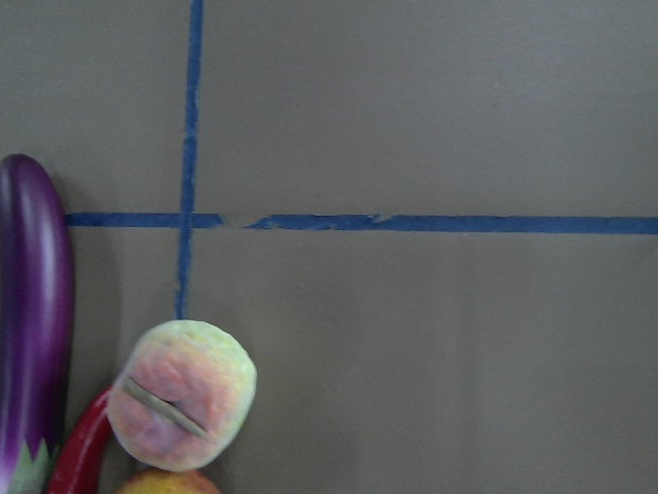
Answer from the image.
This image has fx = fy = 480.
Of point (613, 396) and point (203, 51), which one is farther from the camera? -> Point (203, 51).
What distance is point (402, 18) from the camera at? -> 32.1 centimeters.
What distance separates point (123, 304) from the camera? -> 33.2 centimeters.
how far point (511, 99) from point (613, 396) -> 18.6 centimeters.
